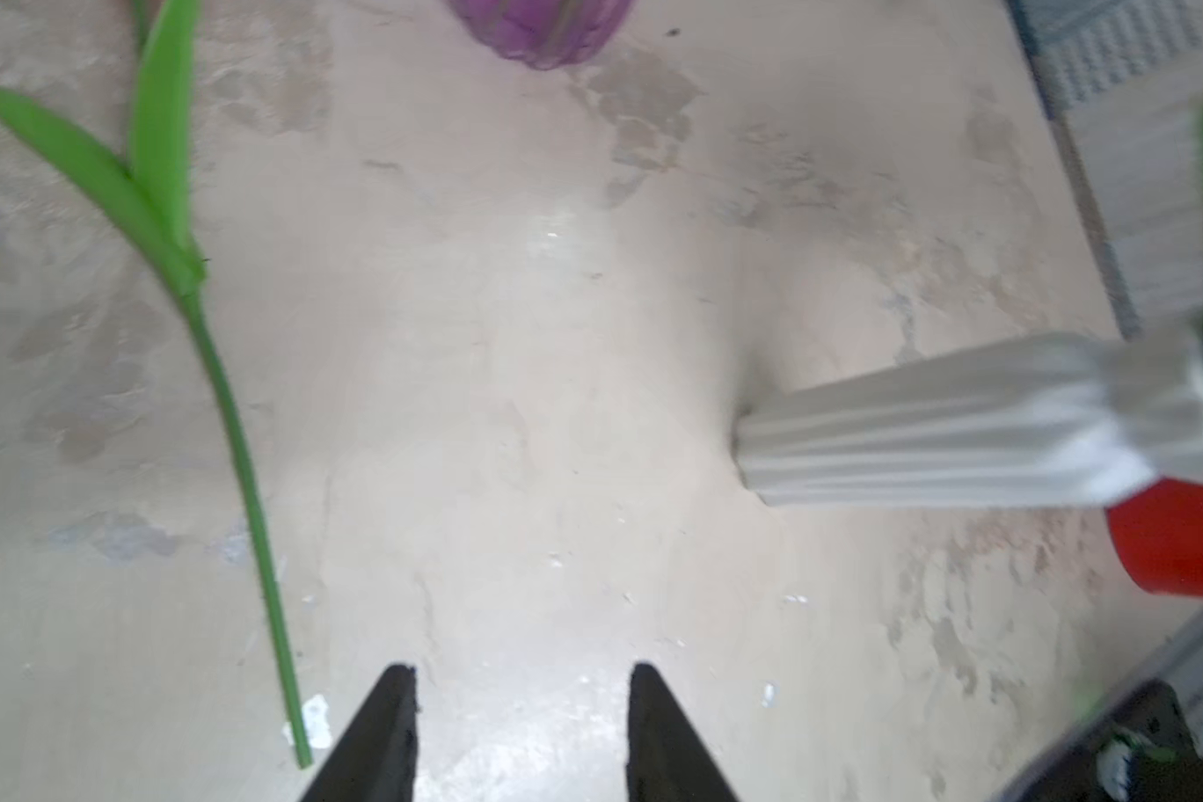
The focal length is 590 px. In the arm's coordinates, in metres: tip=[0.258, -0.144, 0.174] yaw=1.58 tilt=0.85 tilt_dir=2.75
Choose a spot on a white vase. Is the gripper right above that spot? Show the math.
White vase: at (1056, 419)
Where the gripper would land: (364, 610)
Gap right in the picture ≈ 0.200 m
Gap up in the picture ≈ 0.060 m
Picture right, in the arm's axes = (cos(yaw), sin(yaw)) = (cos(1.58), sin(1.58)) = (-0.009, 1.000)
Picture up, in the arm's axes = (-sin(yaw), cos(yaw)) = (-1.000, -0.009)
Move = gap right × picture right + gap up × picture up = 0.200 × (-0.009, 1.000) + 0.060 × (-1.000, -0.009) = (-0.062, 0.199) m
New position = tip + move = (0.258, -0.144) + (-0.062, 0.199) = (0.196, 0.055) m
Length of the move = √((-0.062)² + 0.199²) = 0.208 m
Lined up (within 0.02 m)? 0.208 ≥ 0.02, so no
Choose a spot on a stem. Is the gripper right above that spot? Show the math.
Stem: at (188, 302)
Where the gripper would land: (364, 610)
Gap right in the picture ≈ -0.076 m
Gap up in the picture ≈ 0.108 m
Picture right, in the arm's axes = (cos(yaw), sin(yaw)) = (cos(1.58), sin(1.58)) = (-0.009, 1.000)
Picture up, in the arm's axes = (-sin(yaw), cos(yaw)) = (-1.000, -0.009)
Move = gap right × picture right + gap up × picture up = -0.076 × (-0.009, 1.000) + 0.108 × (-1.000, -0.009) = (-0.107, -0.077) m
New position = tip + move = (0.258, -0.144) + (-0.107, -0.077) = (0.151, -0.221) m
Length of the move = √((-0.107)² + (-0.077)²) = 0.132 m
Lined up (within 0.02 m)? 0.132 ≥ 0.02, so no
